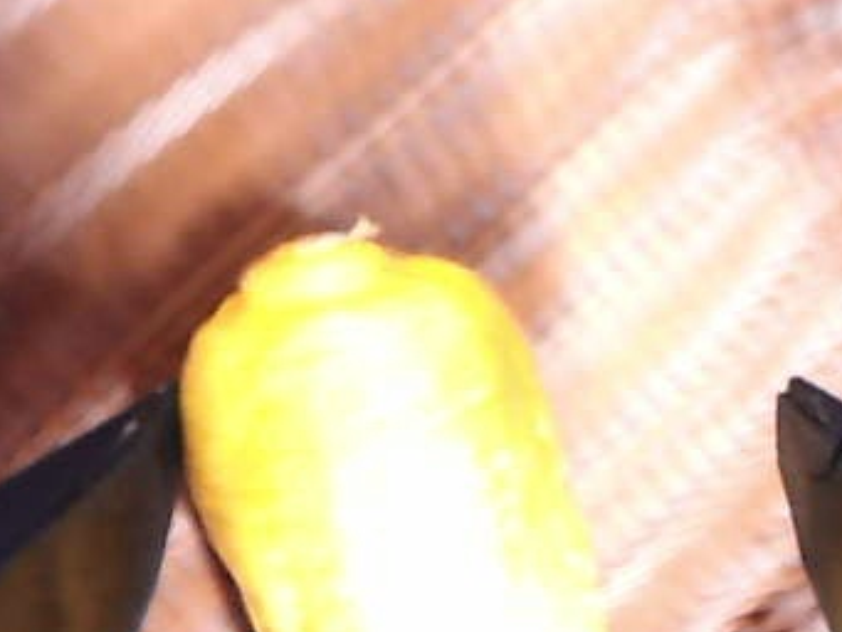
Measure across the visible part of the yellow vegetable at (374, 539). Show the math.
Real size: about 4.1 cm
Edges: (237, 582), (563, 481)
Size in the image = sqrt((563 - 237)^2 + (582 - 481)^2) = 341 px
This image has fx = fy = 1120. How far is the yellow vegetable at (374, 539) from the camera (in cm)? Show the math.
Distance = focal length * real size / size in the image = 1120 * 4.1 / 341 = 13.5 cm
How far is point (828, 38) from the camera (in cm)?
17.4
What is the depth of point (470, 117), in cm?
16.2
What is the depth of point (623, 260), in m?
0.171
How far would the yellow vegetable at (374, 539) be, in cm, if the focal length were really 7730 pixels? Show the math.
Distance = focal length * real size / size in the image = 7730 * 4.1 / 341 = 92.9 cm
